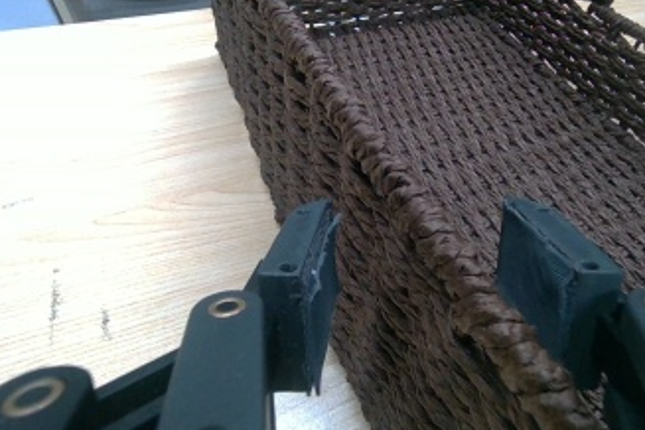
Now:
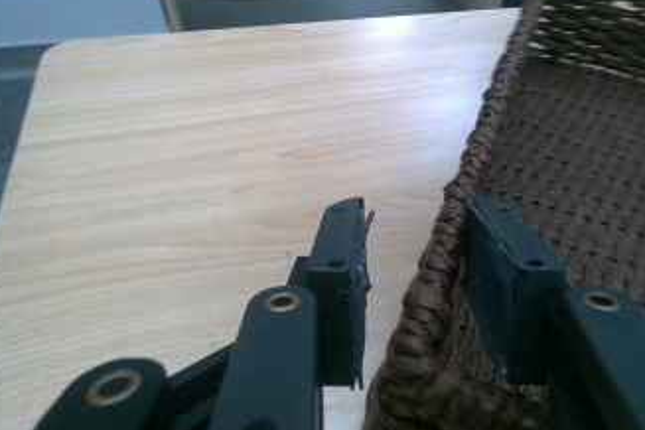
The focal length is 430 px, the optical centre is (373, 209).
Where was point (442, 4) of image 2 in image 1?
hidden
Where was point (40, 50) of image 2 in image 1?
out of view
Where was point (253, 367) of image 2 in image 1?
on the gripper
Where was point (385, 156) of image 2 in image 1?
[199, 151]
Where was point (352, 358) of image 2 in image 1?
on the gripper
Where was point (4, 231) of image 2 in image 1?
out of view
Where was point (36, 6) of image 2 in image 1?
out of view
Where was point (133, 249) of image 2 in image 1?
out of view
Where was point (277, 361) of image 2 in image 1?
on the gripper
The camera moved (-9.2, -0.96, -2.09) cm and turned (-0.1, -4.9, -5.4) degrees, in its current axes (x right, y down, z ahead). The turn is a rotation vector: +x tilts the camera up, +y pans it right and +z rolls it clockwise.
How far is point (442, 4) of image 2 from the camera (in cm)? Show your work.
Same point in image 1: hidden, so can't triangulate
Depth ≈ 178.4 cm
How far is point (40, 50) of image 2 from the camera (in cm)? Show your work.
Same point in image 1: out of view, so can't triangulate
Depth ≈ 128.8 cm
